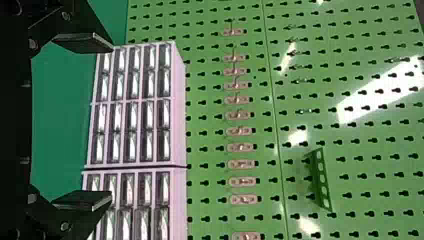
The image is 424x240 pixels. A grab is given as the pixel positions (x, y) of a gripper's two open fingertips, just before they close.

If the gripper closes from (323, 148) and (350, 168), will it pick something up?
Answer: No

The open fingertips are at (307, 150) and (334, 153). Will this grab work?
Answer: No

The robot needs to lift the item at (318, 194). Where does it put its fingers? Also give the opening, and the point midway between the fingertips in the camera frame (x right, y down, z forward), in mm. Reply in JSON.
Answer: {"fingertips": [[311, 168], [340, 187]], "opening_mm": 84, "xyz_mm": [300, 149, 571]}

